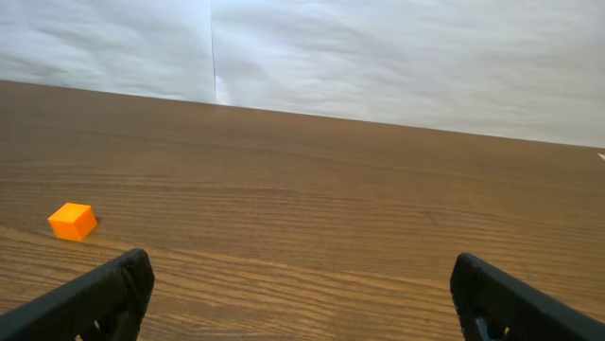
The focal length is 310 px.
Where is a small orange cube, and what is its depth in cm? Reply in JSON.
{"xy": [72, 221], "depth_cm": 30.4}
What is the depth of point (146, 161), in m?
0.450
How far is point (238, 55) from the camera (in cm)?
58.5
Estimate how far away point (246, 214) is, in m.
0.370
